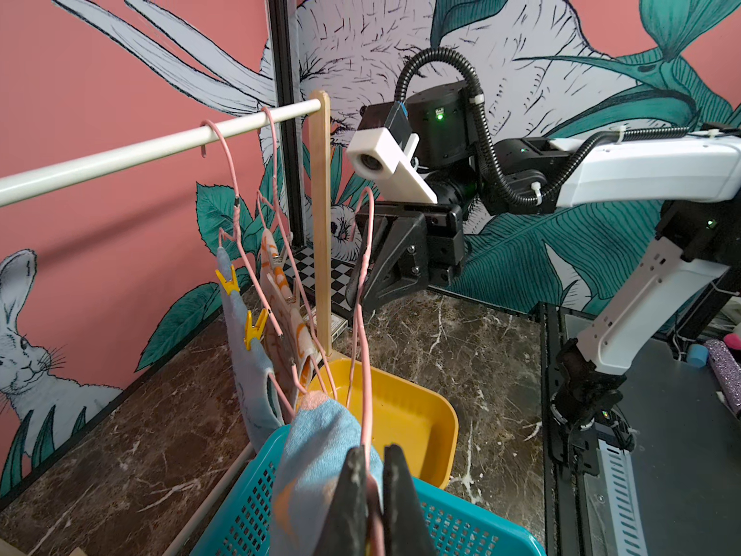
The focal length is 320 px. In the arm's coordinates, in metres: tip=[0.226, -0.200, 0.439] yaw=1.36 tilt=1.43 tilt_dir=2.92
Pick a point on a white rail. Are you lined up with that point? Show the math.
White rail: at (52, 176)
Going straight down, the gripper lands: below the picture
Gap right in the picture ≈ -0.194 m
Gap up in the picture ≈ 0.149 m
Picture right, in the arm's axes = (cos(yaw), sin(yaw)) = (cos(1.36), sin(1.36)) = (0.209, 0.978)
Picture up, in the arm's axes = (-sin(yaw), cos(yaw)) = (-0.978, 0.209)
Move = gap right * picture right + gap up * picture up = -0.194 * (0.209, 0.978) + 0.149 * (-0.978, 0.209) = (-0.186, -0.159) m
Goal = tip + move = (0.226, -0.200) + (-0.186, -0.159) = (0.040, -0.359) m
Distance to move = sqrt((-0.186)^2 + (-0.159)^2) = 0.245 m
Lined up (within 0.02 m)? 0.245 >= 0.02, so no
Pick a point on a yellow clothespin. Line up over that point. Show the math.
Yellow clothespin: at (253, 331)
Going straight down, the gripper lands: below the picture
Gap right in the picture ≈ -0.139 m
Gap up in the picture ≈ 0.247 m
Picture right, in the arm's axes = (cos(yaw), sin(yaw)) = (cos(1.36), sin(1.36)) = (0.209, 0.978)
Picture up, in the arm's axes = (-sin(yaw), cos(yaw)) = (-0.978, 0.209)
Move = gap right * picture right + gap up * picture up = -0.139 * (0.209, 0.978) + 0.247 * (-0.978, 0.209) = (-0.271, -0.084) m
Goal = tip + move = (0.226, -0.200) + (-0.271, -0.084) = (-0.045, -0.284) m
Distance to move = sqrt((-0.271)^2 + (-0.084)^2) = 0.284 m
Lined up before the move (within 0.02 m)? 0.284 >= 0.02, so no
